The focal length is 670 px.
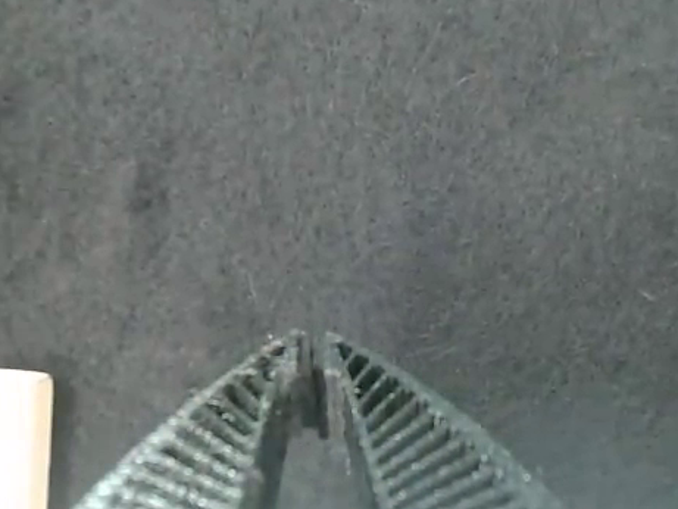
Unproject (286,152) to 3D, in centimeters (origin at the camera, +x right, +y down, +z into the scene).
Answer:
(-1.2, -2.2, 14.7)

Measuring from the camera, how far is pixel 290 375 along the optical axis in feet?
0.40

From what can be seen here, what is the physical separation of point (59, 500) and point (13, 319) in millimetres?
41

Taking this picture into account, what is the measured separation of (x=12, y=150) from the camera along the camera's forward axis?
0.492ft

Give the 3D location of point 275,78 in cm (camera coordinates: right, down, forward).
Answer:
(-1.4, -3.8, 14.7)

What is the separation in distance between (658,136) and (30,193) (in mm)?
137

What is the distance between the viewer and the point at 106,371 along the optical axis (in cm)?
15.0

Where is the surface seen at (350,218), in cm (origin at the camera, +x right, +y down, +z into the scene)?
(0.3, -0.8, 14.7)

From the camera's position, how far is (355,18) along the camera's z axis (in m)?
0.15

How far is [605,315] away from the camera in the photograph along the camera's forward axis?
0.474 feet

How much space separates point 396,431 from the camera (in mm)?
102

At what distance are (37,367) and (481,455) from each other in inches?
4.10

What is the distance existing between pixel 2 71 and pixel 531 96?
115 millimetres

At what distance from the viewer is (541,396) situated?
0.15 m

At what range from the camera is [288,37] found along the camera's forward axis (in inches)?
5.76

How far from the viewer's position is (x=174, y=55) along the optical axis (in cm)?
14.8

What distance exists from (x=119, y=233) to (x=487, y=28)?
0.09m

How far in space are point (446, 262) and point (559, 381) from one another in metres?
0.04
